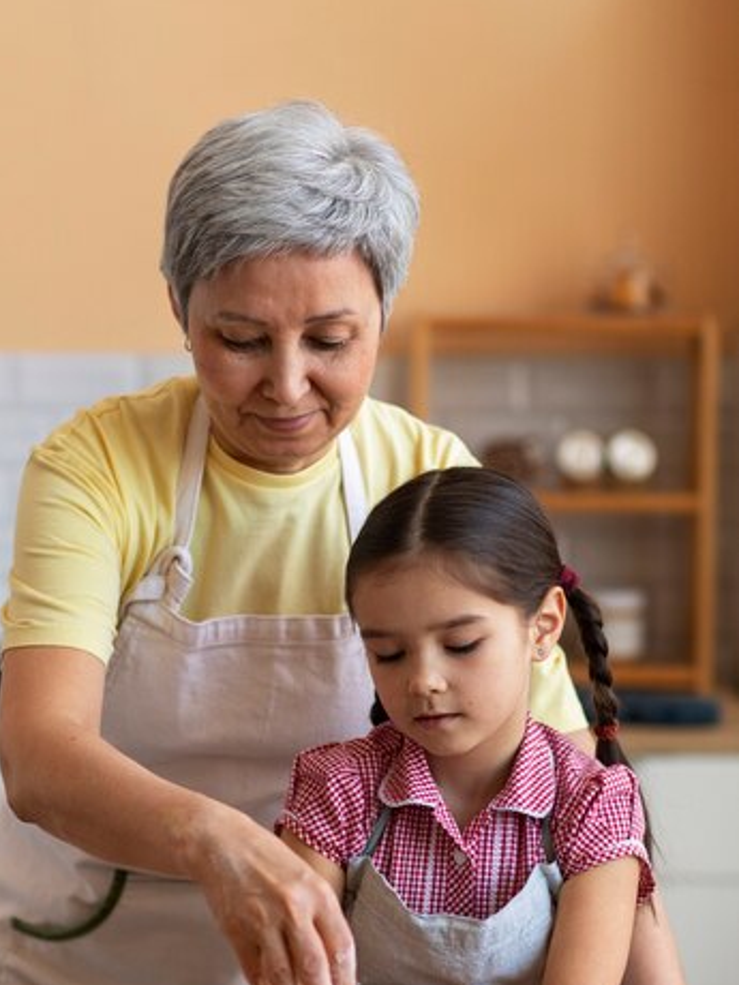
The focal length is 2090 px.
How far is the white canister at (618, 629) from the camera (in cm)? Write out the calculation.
Edge pixels: (620, 588), (620, 661)
Physical span ~ 13.1 cm
Span in pixels = 661 - 588 = 73 px
Distance = focal length * physical span / span in pixels = 2090 * 13.1 / 73 = 375.1 cm
